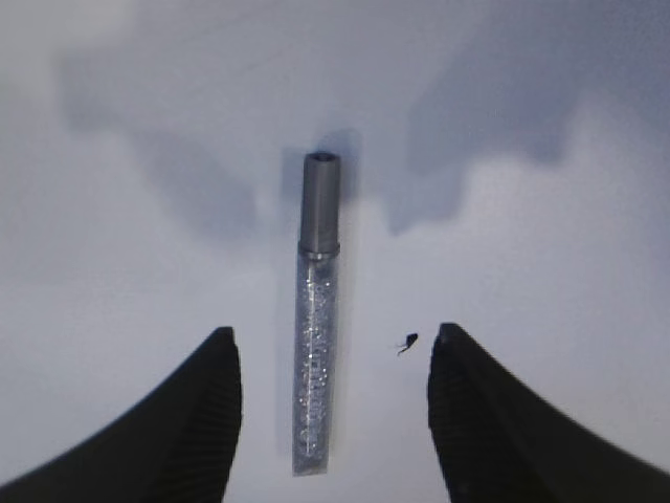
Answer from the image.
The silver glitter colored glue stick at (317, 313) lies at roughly 7 inches from the camera.
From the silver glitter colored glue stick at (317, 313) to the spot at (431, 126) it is 3 inches.
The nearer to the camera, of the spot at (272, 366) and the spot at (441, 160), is the spot at (441, 160).
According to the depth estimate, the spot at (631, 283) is 7 inches from the camera.
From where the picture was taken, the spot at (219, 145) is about 7 inches away.
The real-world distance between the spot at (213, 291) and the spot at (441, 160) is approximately 4 inches.
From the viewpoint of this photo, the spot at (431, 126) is 6 inches away.
